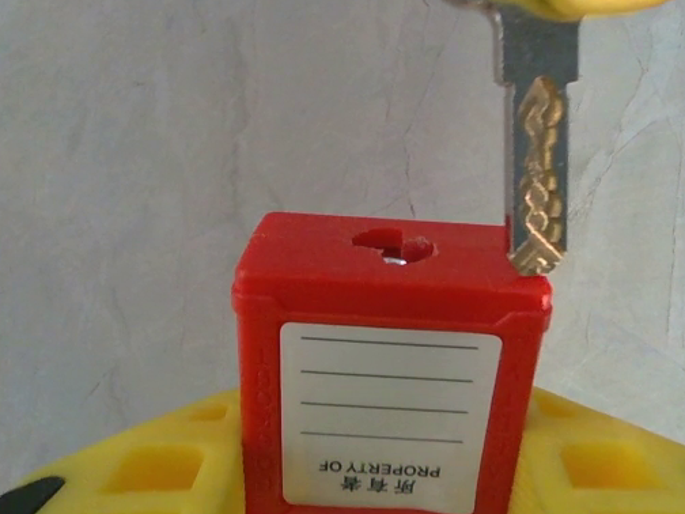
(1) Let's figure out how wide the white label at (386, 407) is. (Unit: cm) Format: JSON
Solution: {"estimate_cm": 2.6}
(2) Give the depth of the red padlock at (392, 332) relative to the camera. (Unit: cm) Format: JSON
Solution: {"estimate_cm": 6.3}
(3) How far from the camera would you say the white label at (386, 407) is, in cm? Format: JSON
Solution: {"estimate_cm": 6.6}
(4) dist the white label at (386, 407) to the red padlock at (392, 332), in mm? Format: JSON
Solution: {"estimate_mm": 11}
